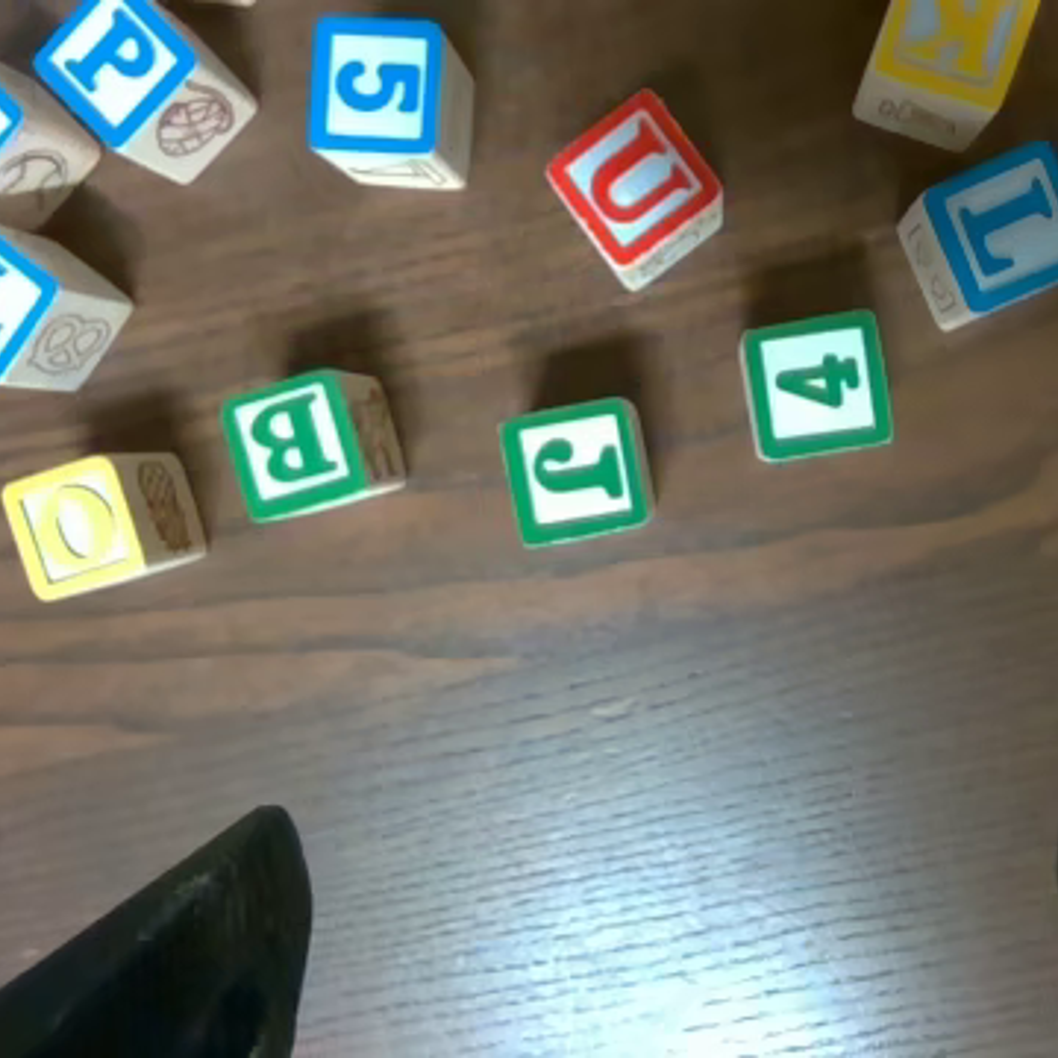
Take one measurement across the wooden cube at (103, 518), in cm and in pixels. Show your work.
Actual size ≈ 3.0 cm
Opposite edges: (85, 459), (123, 579)
Size in the image = √((123 - 85)² + (579 - 459)²) = 126 px
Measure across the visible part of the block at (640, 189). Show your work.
Actual size ≈ 3.0 cm
Opposite edges: (587, 230), (695, 149)
Size in the image = √((695 - 587)² + (230 - 149)²) = 135 px
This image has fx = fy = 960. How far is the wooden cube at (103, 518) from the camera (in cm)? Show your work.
Distance = focal length · actual size / size in the image = 960 · 3.0 / 126 = 22.9 cm
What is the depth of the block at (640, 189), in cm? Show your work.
Distance = focal length · actual size / size in the image = 960 · 3.0 / 135 = 21.3 cm
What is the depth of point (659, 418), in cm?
24.7
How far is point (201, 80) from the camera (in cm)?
22.1
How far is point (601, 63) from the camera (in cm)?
24.1
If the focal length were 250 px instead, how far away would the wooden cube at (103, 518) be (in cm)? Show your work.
Distance = focal length · actual size / size in the image = 250 · 3.0 / 126 = 6.0 cm
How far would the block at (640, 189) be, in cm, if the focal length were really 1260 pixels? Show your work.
Distance = focal length · actual size / size in the image = 1260 · 3.0 / 135 = 28.0 cm
